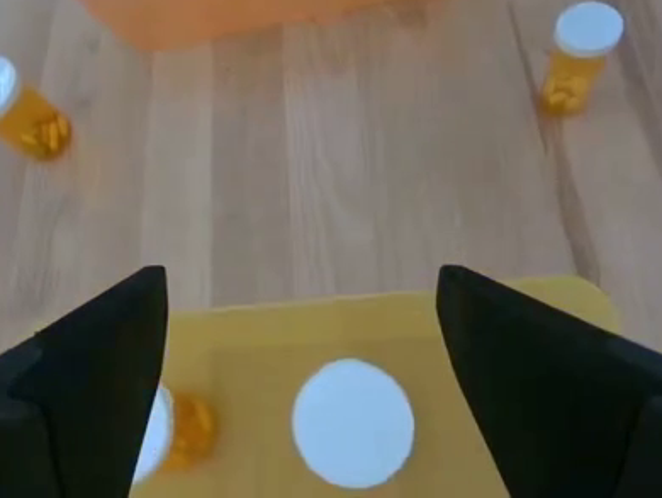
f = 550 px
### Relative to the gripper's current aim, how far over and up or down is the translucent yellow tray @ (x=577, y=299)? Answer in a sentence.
In the plane at right angles to the fingers, the tool must move to align with the translucent yellow tray @ (x=577, y=299) by 0.108m to the right and 0.048m down.

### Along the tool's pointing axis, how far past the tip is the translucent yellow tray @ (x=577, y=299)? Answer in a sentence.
The along-axis distance from the fingertips to the translucent yellow tray @ (x=577, y=299) works out to 0.079m.

